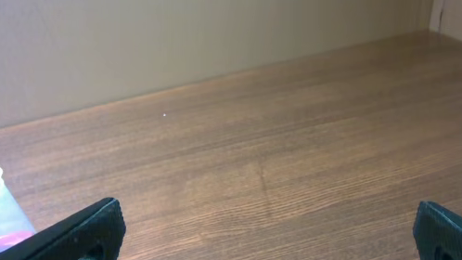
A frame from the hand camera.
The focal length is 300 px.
For alignment with the container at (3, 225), would you move the gripper left or right?
Answer: left
How far does the TCP still need to travel forward to reach the level of the container, in cm?
Answer: approximately 13.3cm
How far vertically does the container sit from the gripper's forward line, in the gripper's own frame, in cm?
Answer: 14.8cm down
